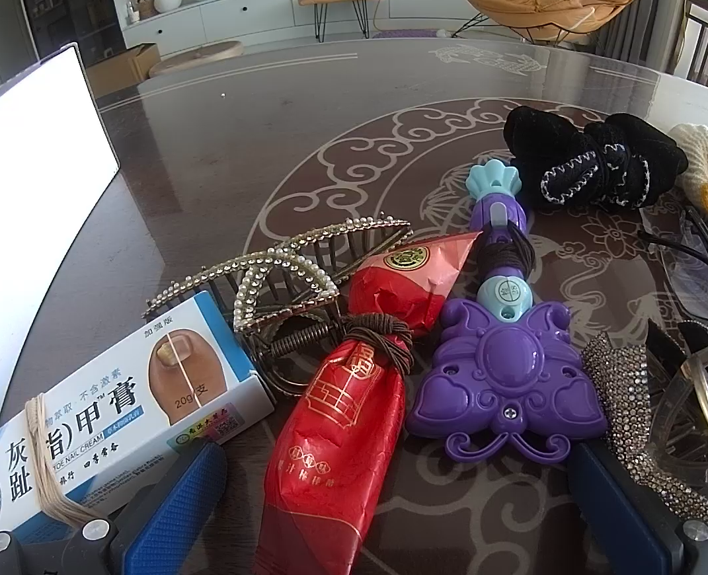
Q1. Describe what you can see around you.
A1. I'm looking across a dark, glossy table decorated with pale swirling patterns. On it are a blue-and-white box with a rubber band around it, a red packet, a jeweled hair clip, a purple butterfly-shaped toy and a black fabric item with pale trim. Behind the table there are white cabinets and a tan seat.

Q2. please estimate depth for the purple butterfly toy wand near (504, 377)
Roughly is fine.
A2. 98mm.

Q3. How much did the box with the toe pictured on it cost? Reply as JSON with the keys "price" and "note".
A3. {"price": null, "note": "I can't tell what the box cost from this photo."}

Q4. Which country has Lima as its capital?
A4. Peru

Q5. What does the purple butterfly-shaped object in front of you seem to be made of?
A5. It seems to be made of hard, shiny plastic.

